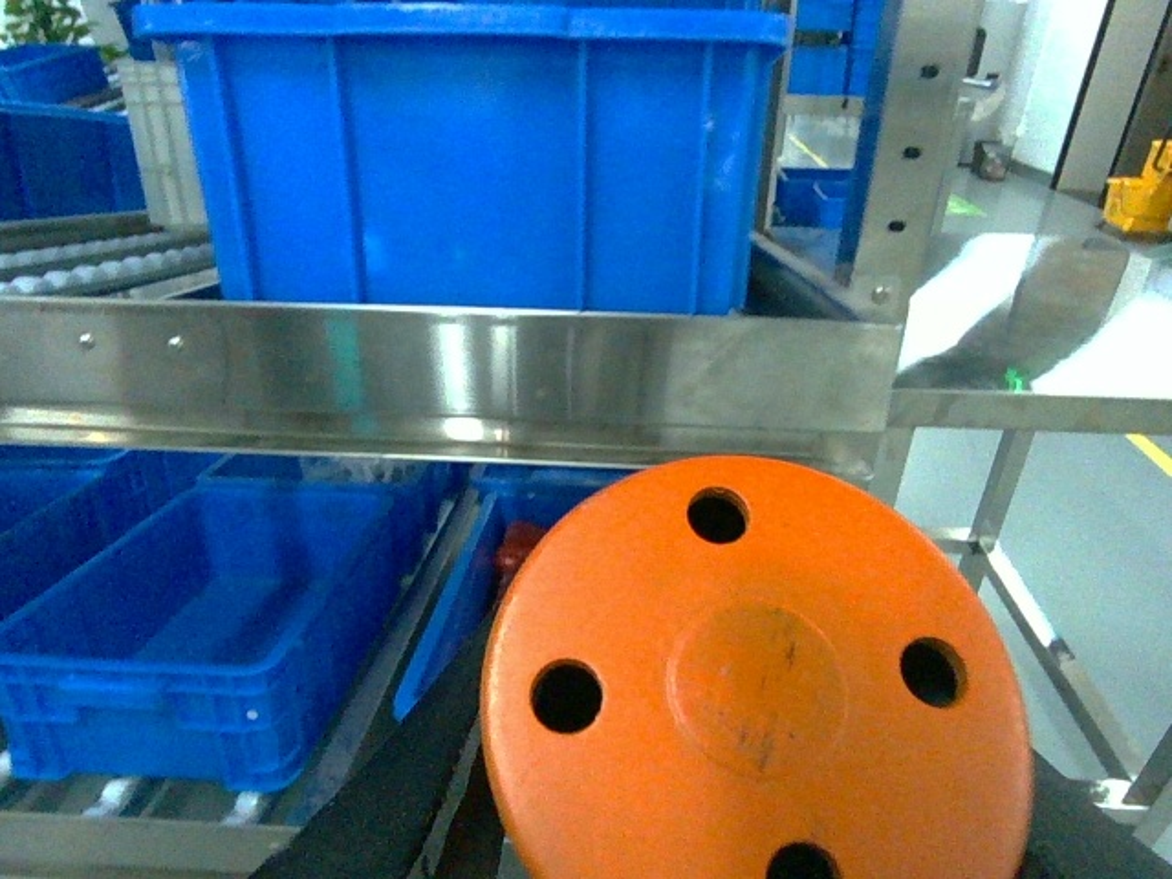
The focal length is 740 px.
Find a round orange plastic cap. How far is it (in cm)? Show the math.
Location: (746, 682)
Edge pixels: (486, 668), (1009, 668)
Apparent size = 1009 - 486 = 523 px
True size ≈ 4.7 cm
Depth = focal length × true size / apparent size = 740 × 4.7 / 523 = 6.7 cm
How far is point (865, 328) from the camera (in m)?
0.423
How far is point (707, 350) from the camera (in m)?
0.426
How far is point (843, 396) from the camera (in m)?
0.437
